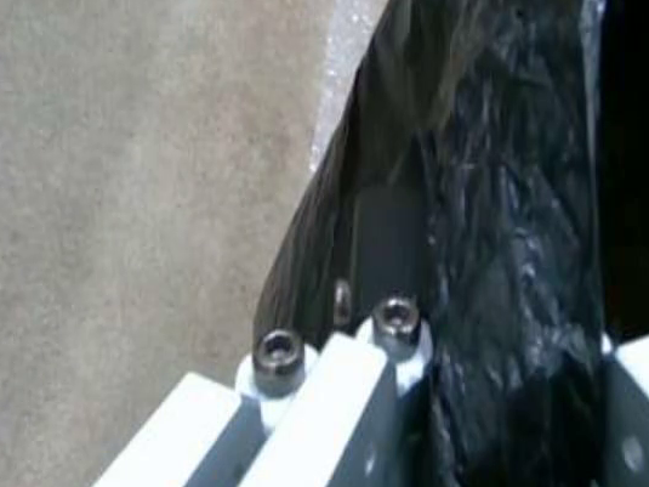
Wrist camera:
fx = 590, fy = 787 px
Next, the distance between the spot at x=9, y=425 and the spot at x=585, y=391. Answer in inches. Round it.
17 inches.

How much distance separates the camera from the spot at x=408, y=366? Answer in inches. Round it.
4 inches.

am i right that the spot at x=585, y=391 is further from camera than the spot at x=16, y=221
No.

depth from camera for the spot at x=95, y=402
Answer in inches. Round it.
18 inches.

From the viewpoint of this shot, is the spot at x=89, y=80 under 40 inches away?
Yes.

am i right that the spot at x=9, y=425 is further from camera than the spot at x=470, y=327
Yes.

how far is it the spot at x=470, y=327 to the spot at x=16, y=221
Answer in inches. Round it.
18 inches.

